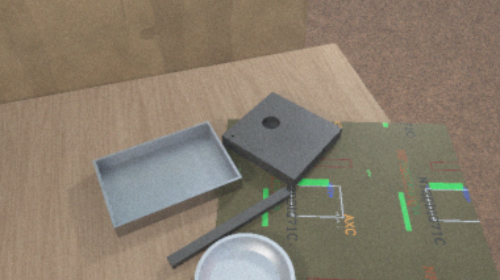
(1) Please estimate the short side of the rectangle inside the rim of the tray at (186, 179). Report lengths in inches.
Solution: 4.5
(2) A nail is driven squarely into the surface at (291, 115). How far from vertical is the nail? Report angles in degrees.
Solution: 0
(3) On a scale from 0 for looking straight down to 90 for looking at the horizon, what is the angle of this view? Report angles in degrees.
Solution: 42
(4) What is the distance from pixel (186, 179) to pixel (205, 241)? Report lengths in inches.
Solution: 4.3
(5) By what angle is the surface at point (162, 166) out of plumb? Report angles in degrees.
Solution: 90
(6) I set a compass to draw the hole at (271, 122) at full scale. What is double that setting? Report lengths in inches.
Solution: 1.1
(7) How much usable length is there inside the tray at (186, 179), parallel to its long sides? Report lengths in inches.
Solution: 6.7
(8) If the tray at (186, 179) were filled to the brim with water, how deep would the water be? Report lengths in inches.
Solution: 0.8
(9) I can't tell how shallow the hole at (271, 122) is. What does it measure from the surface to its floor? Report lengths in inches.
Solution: 0.5
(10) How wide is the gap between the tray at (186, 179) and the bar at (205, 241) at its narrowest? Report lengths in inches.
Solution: 1.5
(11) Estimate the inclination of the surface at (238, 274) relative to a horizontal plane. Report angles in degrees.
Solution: 0
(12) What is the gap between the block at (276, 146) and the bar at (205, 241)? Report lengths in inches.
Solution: 0.5
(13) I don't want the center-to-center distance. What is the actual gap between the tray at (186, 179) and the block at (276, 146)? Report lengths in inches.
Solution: 0.3
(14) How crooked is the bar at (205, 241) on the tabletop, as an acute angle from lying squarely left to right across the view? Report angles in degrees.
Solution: 35
